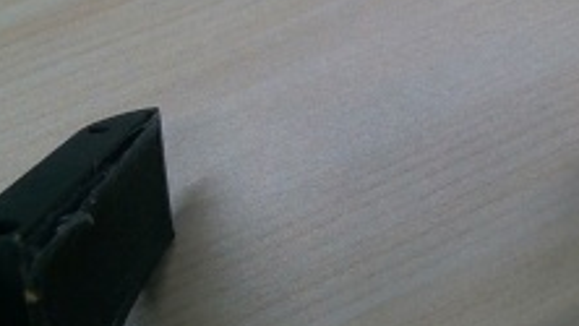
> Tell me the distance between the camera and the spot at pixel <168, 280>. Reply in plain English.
Roughly 103 millimetres.
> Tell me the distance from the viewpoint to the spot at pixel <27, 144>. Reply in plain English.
117 millimetres from the camera.
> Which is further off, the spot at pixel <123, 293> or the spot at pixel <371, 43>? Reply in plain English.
The spot at pixel <371, 43> lies farther out.
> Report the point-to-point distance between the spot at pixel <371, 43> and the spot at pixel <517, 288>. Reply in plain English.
56 millimetres
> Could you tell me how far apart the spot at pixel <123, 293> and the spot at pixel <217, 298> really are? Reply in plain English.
It comes to 23 millimetres.
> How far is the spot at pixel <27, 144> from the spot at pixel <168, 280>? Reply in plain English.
About 41 millimetres, straight-line.
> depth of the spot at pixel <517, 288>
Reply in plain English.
It's roughly 95 millimetres from the lens.
